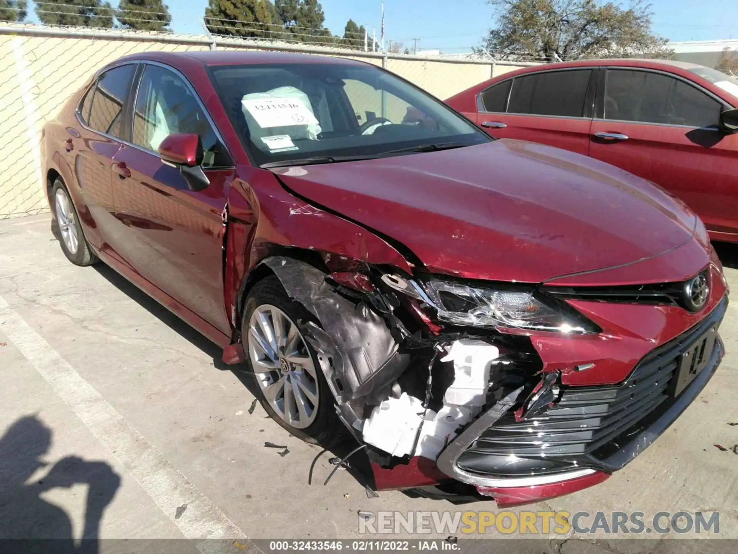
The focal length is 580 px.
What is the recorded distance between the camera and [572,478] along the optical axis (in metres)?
1.83

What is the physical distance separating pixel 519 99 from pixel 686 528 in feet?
14.0

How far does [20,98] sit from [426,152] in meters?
5.64

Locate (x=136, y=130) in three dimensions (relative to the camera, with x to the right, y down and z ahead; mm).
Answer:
(-1380, -869, 3426)

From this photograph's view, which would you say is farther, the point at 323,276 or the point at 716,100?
the point at 716,100

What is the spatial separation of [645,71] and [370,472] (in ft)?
13.7

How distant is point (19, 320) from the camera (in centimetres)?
391

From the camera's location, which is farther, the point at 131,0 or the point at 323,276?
the point at 131,0

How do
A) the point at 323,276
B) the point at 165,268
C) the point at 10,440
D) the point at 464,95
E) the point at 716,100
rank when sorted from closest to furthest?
the point at 323,276 < the point at 10,440 < the point at 165,268 < the point at 716,100 < the point at 464,95

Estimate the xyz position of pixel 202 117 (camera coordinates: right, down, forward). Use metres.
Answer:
(-0.82, -0.78, 2.82)

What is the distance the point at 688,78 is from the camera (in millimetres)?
4496

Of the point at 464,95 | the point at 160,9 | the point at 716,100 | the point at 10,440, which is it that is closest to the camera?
the point at 10,440

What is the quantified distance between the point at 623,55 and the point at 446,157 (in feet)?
77.3

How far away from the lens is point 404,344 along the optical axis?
6.56 ft

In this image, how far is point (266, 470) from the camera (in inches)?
95.2

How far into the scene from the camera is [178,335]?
366 cm

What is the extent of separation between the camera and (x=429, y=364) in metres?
1.93

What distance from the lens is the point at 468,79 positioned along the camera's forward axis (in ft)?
37.8

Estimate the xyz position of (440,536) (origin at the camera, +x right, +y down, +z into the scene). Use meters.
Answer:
(0.26, 0.94, 2.09)

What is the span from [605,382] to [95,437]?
221cm

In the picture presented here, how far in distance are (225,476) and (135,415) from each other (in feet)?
2.34

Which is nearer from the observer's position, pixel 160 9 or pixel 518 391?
pixel 518 391

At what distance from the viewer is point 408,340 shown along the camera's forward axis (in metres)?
1.97
